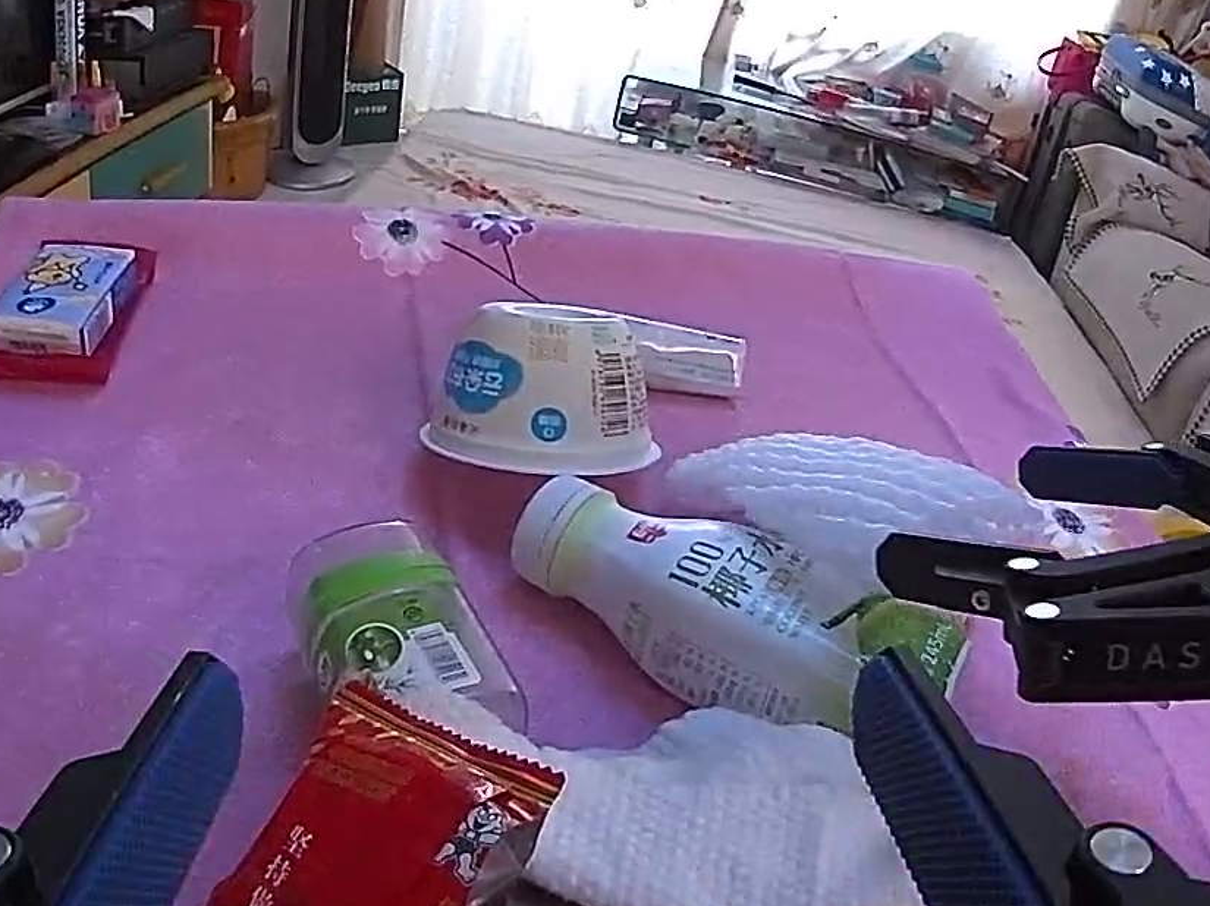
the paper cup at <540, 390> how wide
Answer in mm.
Approx. 77 mm
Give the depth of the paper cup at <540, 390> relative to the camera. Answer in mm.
Approx. 314 mm
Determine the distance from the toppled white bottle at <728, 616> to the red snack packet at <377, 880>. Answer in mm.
Approx. 131 mm
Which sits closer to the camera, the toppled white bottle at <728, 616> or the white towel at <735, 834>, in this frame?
The white towel
